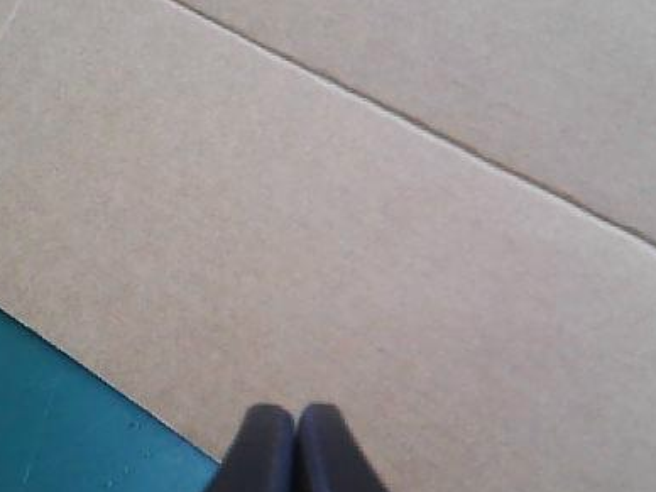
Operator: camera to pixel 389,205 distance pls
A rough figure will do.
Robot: 24 centimetres.
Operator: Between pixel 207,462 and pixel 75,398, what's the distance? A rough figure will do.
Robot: 4 centimetres.
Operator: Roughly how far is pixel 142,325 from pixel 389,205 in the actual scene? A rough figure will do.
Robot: 8 centimetres.
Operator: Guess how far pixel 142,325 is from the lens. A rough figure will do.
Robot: 22 centimetres.
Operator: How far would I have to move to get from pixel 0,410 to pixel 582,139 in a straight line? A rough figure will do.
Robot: 17 centimetres.
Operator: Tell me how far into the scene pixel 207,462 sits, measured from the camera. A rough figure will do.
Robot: 21 centimetres.
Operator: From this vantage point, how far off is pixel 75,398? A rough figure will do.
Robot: 21 centimetres.
